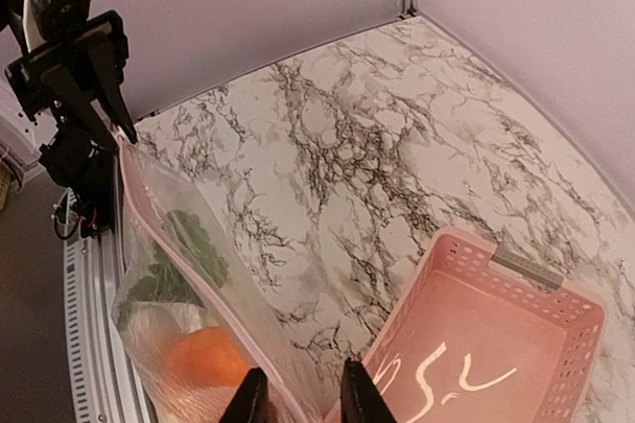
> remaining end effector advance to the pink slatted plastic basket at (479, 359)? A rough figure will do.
160 millimetres.
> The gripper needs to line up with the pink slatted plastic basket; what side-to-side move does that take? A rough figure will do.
200 millimetres right.
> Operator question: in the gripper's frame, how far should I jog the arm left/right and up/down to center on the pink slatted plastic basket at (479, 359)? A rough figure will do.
200 millimetres right, 214 millimetres down.
